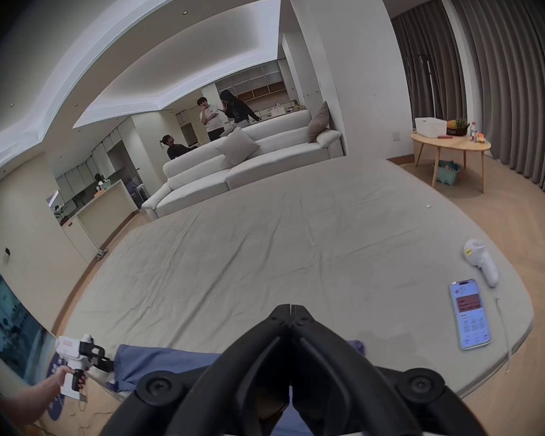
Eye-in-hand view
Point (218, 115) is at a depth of 3.86 m.
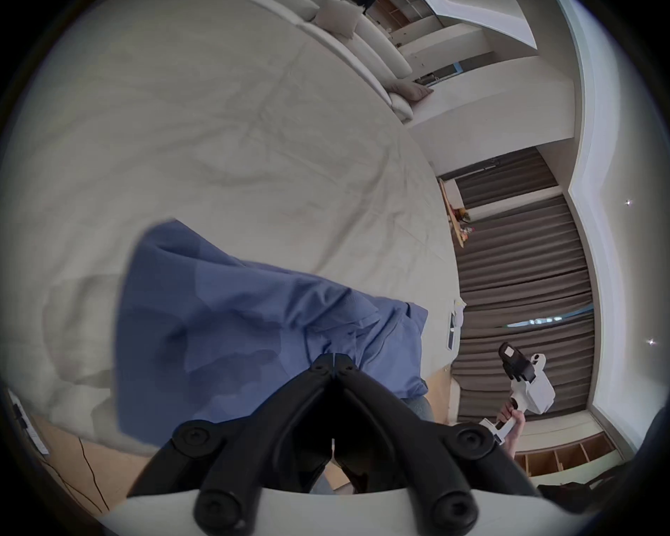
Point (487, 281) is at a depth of 2.48 m.
